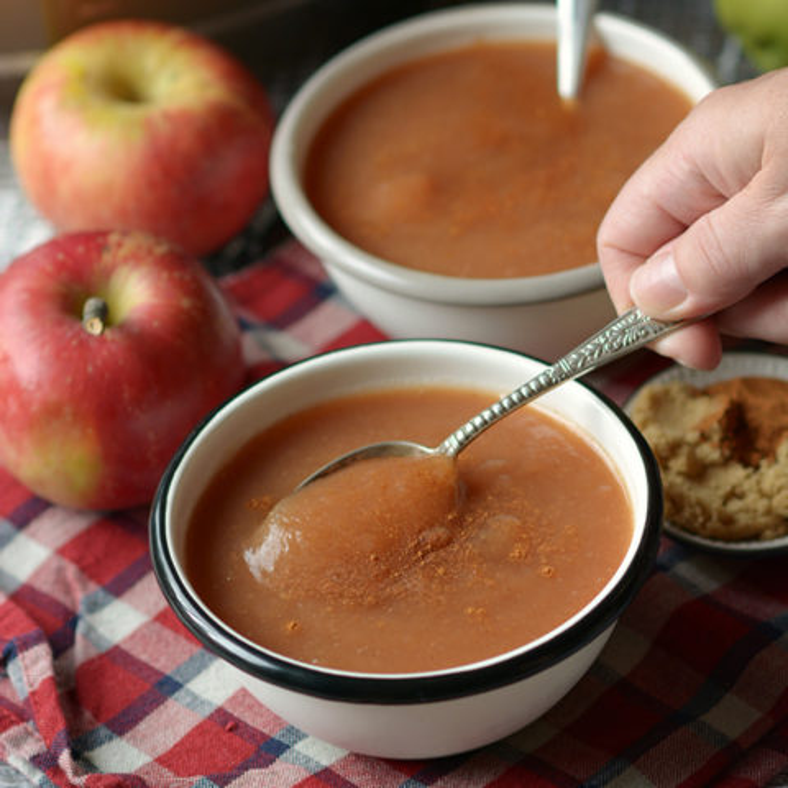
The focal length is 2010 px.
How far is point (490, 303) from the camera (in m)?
0.645
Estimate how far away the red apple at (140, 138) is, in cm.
70.5
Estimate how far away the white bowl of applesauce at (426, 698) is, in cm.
53.5
